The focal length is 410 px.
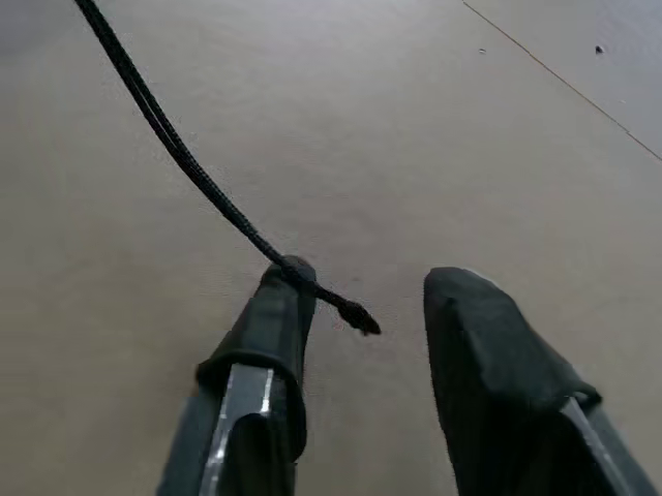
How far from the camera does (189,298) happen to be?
105mm

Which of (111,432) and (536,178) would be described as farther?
(536,178)

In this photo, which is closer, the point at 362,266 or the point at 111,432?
the point at 111,432

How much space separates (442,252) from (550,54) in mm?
135

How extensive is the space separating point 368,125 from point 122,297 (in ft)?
0.32

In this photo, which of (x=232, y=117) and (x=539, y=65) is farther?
(x=539, y=65)

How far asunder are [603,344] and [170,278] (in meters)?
0.13

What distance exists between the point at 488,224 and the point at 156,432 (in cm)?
11.5

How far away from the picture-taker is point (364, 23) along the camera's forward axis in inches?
6.79

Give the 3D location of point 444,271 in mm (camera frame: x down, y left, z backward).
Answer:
(5, -23, -83)

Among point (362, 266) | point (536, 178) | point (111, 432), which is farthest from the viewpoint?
point (536, 178)

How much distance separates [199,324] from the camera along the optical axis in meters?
0.10

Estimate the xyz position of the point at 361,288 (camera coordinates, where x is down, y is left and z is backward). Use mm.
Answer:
(11, -9, -110)

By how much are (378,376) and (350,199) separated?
0.06 meters

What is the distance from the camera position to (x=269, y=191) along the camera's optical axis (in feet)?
0.41

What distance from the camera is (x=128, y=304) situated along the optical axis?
103 mm

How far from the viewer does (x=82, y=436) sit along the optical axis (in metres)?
0.09

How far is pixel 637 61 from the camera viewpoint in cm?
20.8

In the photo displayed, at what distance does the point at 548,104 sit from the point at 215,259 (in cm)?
15.7

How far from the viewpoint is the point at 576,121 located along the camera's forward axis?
0.18 m

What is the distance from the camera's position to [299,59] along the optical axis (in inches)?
6.06

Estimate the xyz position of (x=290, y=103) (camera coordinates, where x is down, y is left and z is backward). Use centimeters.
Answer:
(-5.1, 1.4, -14.3)

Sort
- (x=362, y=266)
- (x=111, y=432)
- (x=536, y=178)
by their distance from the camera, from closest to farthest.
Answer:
1. (x=111, y=432)
2. (x=362, y=266)
3. (x=536, y=178)
